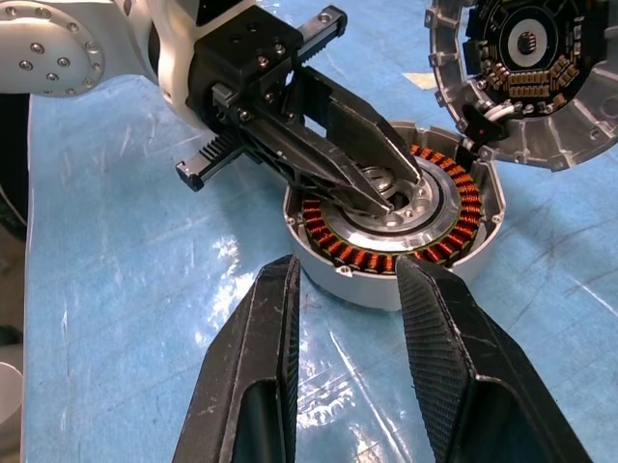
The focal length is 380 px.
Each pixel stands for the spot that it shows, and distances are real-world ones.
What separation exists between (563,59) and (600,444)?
13.0 centimetres

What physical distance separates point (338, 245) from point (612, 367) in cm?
11.2

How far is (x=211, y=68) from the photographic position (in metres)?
0.155

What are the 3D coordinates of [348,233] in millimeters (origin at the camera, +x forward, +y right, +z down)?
(158, 19, 0)

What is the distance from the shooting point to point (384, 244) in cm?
15.3

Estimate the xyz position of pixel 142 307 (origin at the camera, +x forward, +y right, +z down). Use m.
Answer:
(0.187, -0.079, 0.036)

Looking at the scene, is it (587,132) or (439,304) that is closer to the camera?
(439,304)

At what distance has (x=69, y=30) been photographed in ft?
0.570

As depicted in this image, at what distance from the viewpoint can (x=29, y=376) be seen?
0.571 feet

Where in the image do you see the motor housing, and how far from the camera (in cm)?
(396, 237), 15.4 cm

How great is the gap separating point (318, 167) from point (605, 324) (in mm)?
131

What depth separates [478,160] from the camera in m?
0.168

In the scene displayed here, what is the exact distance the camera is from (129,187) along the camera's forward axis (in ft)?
0.801

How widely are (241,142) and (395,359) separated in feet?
0.379

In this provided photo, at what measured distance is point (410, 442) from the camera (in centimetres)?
13.6

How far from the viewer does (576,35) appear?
11.7 centimetres

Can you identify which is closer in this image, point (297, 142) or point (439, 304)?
point (439, 304)
